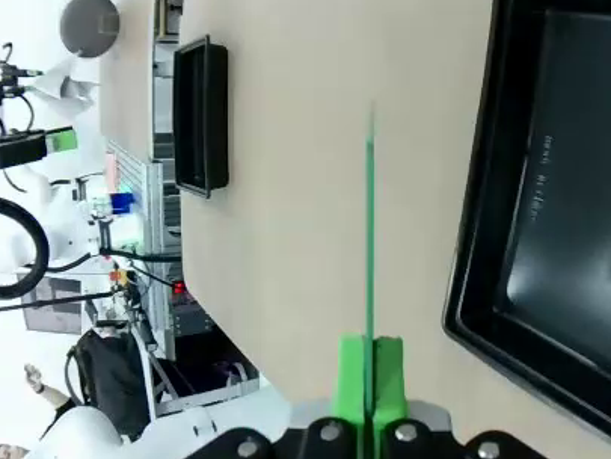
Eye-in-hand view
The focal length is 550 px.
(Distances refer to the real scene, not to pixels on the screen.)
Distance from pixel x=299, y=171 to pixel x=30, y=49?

around 2.98 m

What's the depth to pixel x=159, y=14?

around 1.52 m

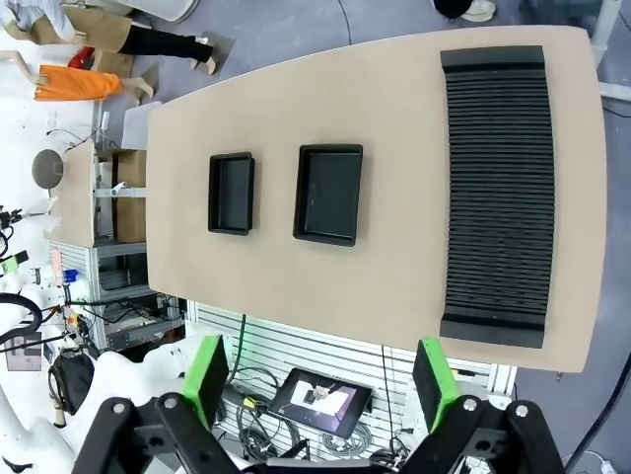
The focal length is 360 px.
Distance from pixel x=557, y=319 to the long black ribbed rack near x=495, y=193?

around 0.24 m

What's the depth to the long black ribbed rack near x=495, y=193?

around 0.51 m

